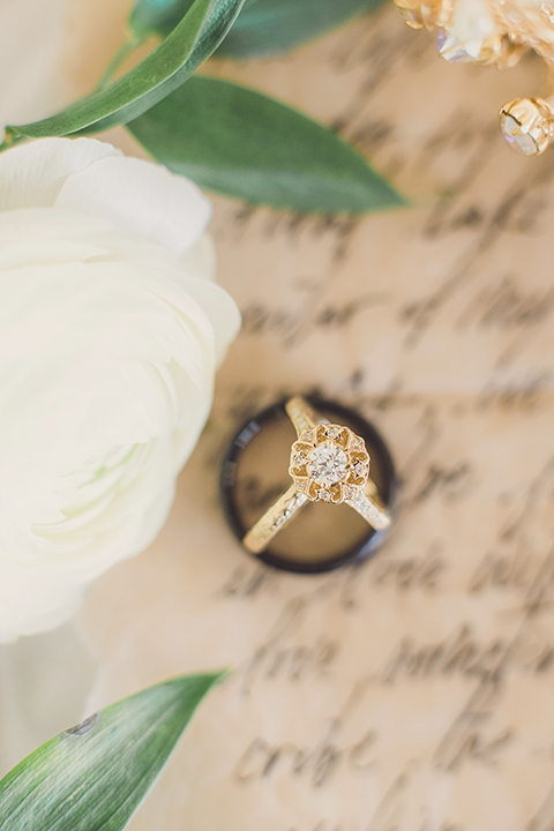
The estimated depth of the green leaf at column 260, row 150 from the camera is 120 millimetres.
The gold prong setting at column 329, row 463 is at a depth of 115 millimetres.
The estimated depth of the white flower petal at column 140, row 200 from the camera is 103 millimetres.
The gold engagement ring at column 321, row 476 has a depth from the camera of 115 millimetres.
